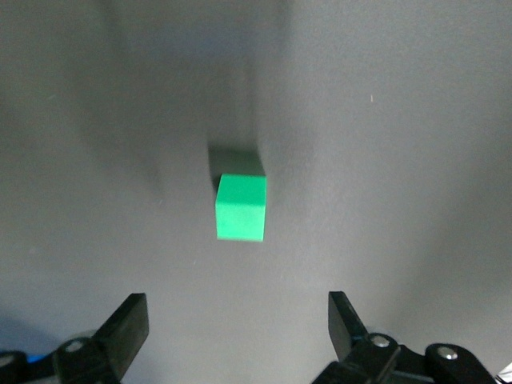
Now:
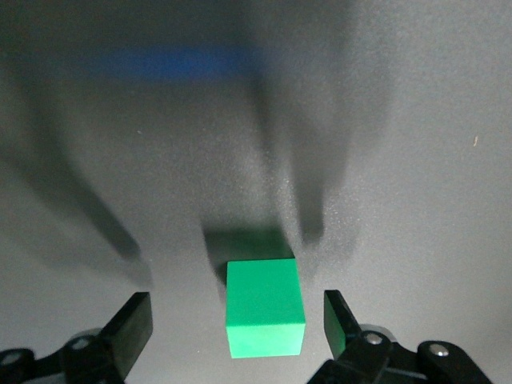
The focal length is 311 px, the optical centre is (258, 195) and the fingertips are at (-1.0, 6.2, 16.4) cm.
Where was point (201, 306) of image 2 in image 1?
[200, 215]
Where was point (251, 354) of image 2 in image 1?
[230, 235]
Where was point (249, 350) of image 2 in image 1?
[229, 229]
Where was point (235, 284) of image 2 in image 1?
[224, 185]
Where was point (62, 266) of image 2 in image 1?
[109, 167]
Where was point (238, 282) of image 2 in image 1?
[227, 184]
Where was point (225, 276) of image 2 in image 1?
[218, 183]
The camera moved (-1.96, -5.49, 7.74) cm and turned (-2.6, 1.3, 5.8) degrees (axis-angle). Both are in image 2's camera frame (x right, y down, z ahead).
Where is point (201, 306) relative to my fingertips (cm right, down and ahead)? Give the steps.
Same point in image 1: (200, 215)
Lens distortion: small
Without the rotation = (200, 215) rotated by (2.6, -1.3, -5.8) degrees = (194, 207)
Shift in y = 207 - 306 = -99 px
Pixels from centre = 207 - 195 = 12 px
Depth = (focal length × move down - pixels from centre × move ahead) / shift = (311 × (-5.49) - 12 × 7.74) / (-99) = (-1707.39 - 92.88) / (-99) = -1800.27 / (-99) = 18.2 cm
Right of the camera = (x - centre x) × depth / focal length = (201 - 258) × 18.2 / 311 = -3.3 cm
Down from the camera = (y - centre y) × depth / focal length = (306 - 195) × 18.2 / 311 = 6.5 cm
From the fingertips = (right, down, depth) - fingertips = (-3.3, 6.5, 18.2) - (-1.0, 6.2, 16.4) = (-2.3, 0.3, 1.8) cm
Between the fingers? no
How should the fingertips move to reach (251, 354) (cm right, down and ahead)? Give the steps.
Same point in image 1: (230, 235)
Lens distortion: small
Without the rotation = (230, 235) rotated by (2.6, -1.3, -5.8) degrees = (227, 224)
Shift in y = 224 - 354 = -130 px
Pixels from centre = 224 - 195 = 29 px
Depth = (focal length × move down - pixels from centre × move ahead) / shift = (311 × (-5.49) - 29 × 7.74) / (-130) = (-1707.39 - 224.46) / (-130) = -1931.85 / (-130) = 14.9 cm
Right of the camera = (x - centre x) × depth / focal length = (251 - 258) × 14.9 / 311 = -0.3 cm
Down from the camera = (y - centre y) × depth / focal length = (354 - 195) × 14.9 / 311 = 7.6 cm
From the fingertips = (right, down, depth) - fingertips = (-0.3, 7.6, 14.9) - (-1.0, 6.2, 16.4) = (0.7, 1.4, -1.5) cm
Between the fingers? maybe
